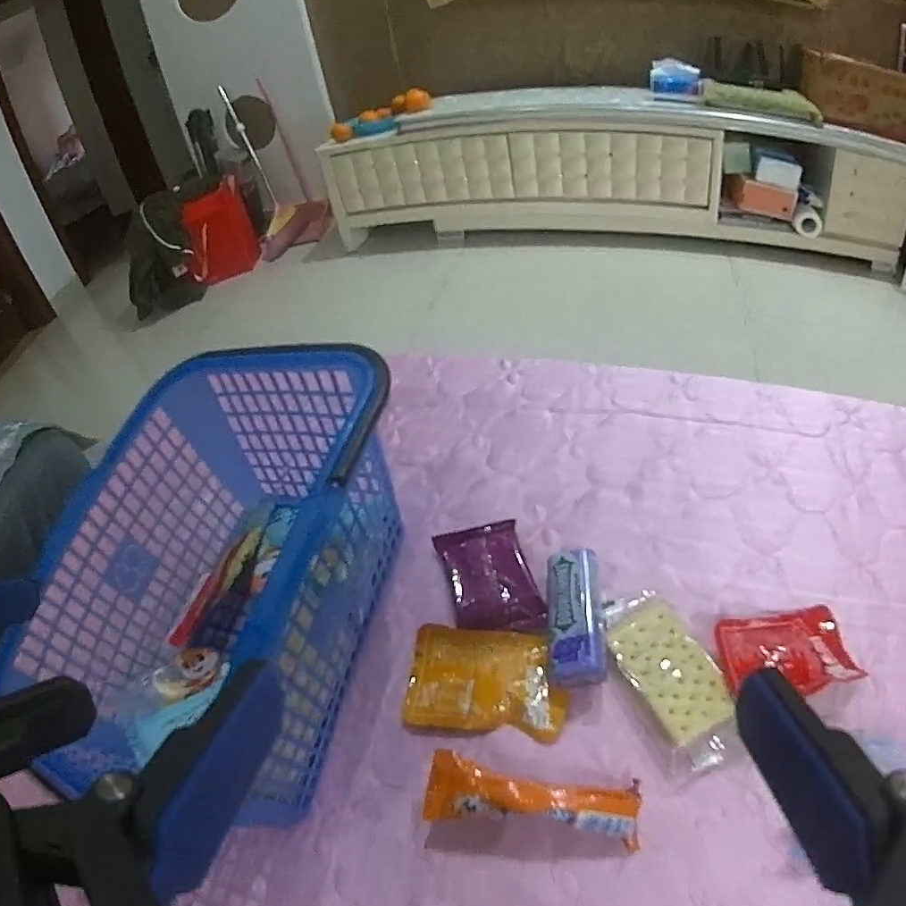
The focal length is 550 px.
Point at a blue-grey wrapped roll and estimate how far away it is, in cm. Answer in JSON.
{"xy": [575, 620], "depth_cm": 28.2}
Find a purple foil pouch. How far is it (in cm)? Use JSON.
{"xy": [489, 575], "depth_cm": 32.2}
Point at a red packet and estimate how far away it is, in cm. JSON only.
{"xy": [788, 647], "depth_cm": 26.7}
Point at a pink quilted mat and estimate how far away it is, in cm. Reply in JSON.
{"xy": [819, 486], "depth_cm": 34.0}
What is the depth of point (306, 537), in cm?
21.0
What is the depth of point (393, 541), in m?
0.34
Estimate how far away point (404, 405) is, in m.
0.43
